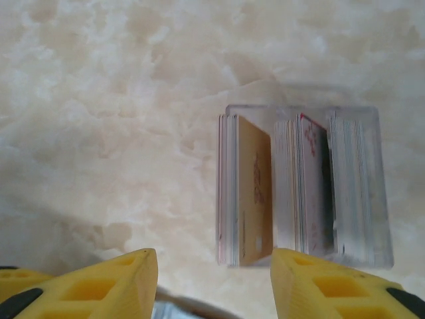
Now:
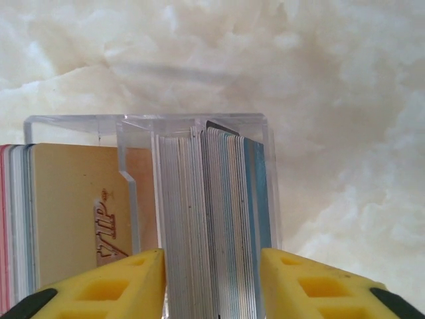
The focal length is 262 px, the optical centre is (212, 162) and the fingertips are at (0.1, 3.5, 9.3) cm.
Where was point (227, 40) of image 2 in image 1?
[365, 57]
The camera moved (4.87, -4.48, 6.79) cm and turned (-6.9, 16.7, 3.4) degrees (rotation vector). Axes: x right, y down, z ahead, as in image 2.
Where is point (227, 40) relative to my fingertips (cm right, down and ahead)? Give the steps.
In image 1: (365, 57)
Lens distortion: small
With the camera's turn undone = (365, 57) rotated by (6.9, -16.7, -3.4) degrees = (274, 26)
Parallax in x = 274 - 227 = 47 px
Pixels from centre = 274 - 212 = 62 px
Depth = (focal length · move right - pixels from centre · move ahead) / parallax = (262 · 4.87 - 62 · 6.79) / 47 = (1275.94 - 420.98) / 47 = 854.96 / 47 = 18.2 cm
Right of the camera = (x - centre x) · depth / focal length = (227 - 212) · 18.2 / 262 = 1.0 cm
Down from the camera = (y - centre y) · depth / focal length = (40 - 162) · 18.2 / 262 = -8.5 cm
Offset = (right, down, depth) - fingertips = (1.0, -8.5, 18.2) - (0.1, 3.5, 9.3) = (0.9, -12.0, 8.9) cm
Would closing now pinch that exact spot? no
